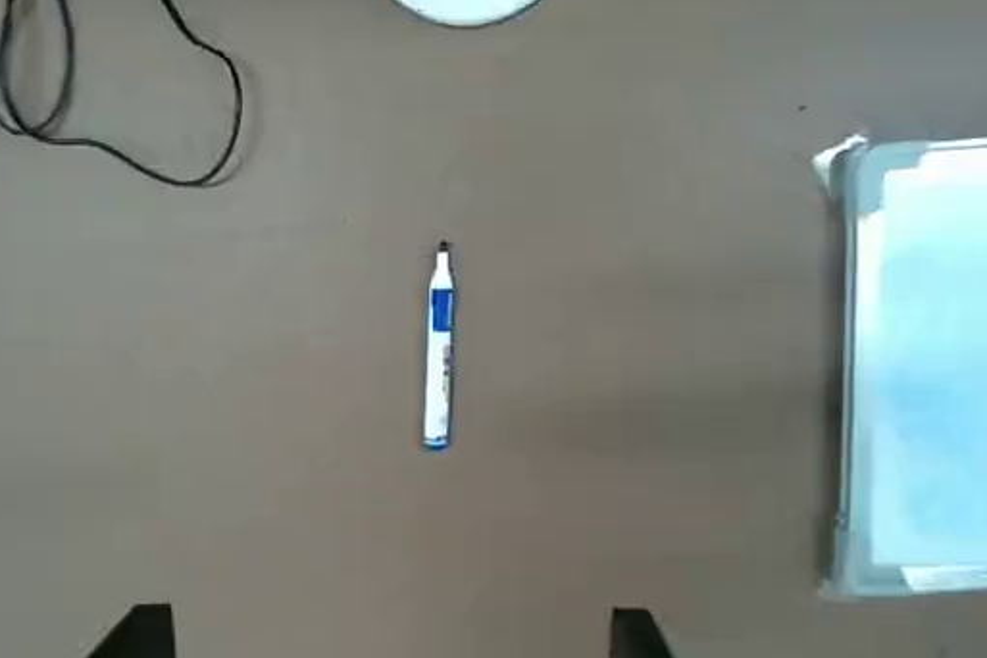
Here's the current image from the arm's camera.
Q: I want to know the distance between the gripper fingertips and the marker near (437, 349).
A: About 0.345 metres straight-line.
